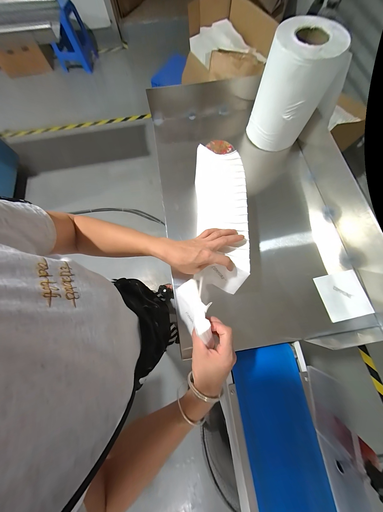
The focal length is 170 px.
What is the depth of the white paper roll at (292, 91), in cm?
50.2
